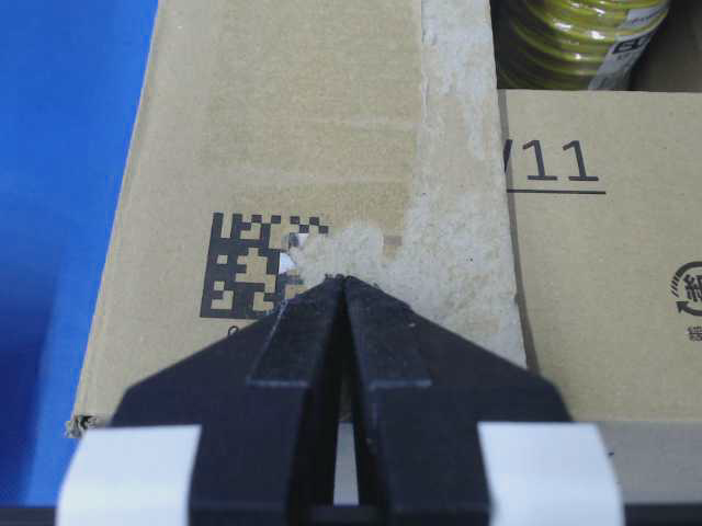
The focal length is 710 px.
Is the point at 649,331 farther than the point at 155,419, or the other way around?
the point at 649,331

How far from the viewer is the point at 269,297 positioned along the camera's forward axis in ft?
0.49

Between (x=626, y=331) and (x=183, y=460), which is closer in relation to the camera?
(x=183, y=460)

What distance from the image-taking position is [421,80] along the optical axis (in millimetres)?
176

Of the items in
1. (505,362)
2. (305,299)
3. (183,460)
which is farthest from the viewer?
(305,299)

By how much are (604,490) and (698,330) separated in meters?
0.10

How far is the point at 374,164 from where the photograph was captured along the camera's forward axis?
0.540ft

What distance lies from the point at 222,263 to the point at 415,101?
6.3 centimetres

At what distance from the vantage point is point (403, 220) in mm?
158

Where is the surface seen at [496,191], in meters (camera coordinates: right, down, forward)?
(0.034, -0.019, 0.163)

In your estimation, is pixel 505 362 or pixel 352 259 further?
pixel 352 259

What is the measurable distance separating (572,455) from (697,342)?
9.4 cm

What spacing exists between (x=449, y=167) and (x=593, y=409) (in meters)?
0.06

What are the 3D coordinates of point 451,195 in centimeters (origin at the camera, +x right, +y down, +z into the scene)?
(2.4, -1.8, 16.2)

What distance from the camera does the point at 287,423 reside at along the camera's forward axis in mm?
89

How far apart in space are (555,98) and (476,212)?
0.05m

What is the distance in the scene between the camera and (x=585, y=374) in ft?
0.50

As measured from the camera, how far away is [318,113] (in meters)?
0.17

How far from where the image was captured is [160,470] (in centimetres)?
7.9

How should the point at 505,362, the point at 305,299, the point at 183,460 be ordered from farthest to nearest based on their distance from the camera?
the point at 305,299 > the point at 505,362 > the point at 183,460

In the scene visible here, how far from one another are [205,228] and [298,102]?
0.04 m

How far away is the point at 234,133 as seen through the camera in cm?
16.7

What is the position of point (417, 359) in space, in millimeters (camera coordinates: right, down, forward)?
(11, 13, 107)
